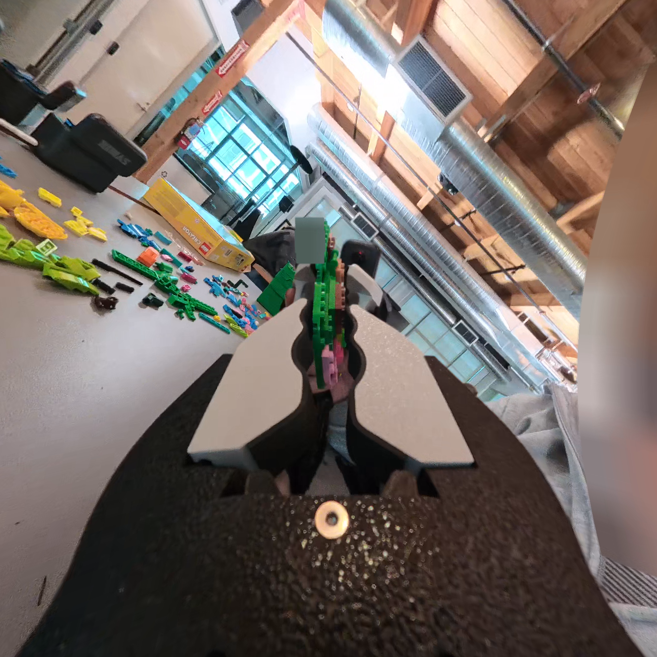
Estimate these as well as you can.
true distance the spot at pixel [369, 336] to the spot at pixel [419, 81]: 3100mm
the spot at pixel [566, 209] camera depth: 2963mm
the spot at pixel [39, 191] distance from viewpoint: 262mm
